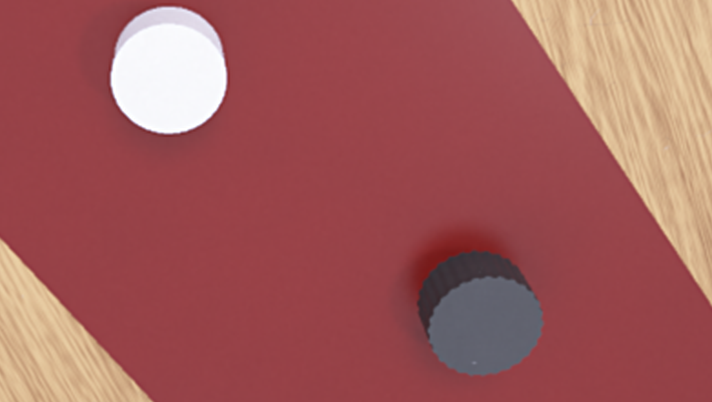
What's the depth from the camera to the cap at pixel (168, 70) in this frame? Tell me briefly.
Roughly 38.4 cm from the viewpoint.

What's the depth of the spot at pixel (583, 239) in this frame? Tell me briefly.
Roughly 46.3 cm from the viewpoint.

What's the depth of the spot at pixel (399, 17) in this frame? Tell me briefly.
Roughly 41.3 cm from the viewpoint.

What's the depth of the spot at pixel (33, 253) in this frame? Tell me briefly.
Roughly 43.0 cm from the viewpoint.

